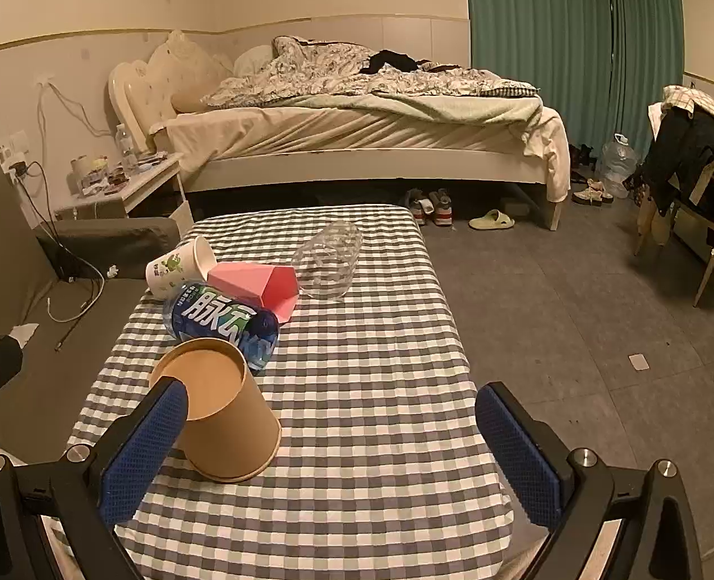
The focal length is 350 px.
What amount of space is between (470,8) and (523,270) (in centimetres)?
230.4

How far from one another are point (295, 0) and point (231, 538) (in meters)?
3.047

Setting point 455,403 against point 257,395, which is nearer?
point 257,395

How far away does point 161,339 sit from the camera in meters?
0.348

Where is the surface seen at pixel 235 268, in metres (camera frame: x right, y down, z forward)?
(-0.132, -0.024, 0.360)

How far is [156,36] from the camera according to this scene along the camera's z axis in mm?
1353

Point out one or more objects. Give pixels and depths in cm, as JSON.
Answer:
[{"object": "checked table", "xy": [378, 410], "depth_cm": 28.4}]

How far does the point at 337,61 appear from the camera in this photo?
1.594 metres

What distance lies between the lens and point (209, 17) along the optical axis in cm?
191.0

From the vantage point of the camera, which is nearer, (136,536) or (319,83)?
(136,536)

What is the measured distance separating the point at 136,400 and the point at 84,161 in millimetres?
1201

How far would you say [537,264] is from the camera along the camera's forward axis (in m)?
1.343

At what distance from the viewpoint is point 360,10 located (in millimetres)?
2049

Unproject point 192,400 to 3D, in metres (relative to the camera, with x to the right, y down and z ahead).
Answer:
(-0.108, 0.074, 0.203)

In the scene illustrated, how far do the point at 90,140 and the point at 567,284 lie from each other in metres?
2.102

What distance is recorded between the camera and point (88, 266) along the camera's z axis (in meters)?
0.798

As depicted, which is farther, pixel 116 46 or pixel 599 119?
pixel 599 119

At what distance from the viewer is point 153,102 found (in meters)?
1.308
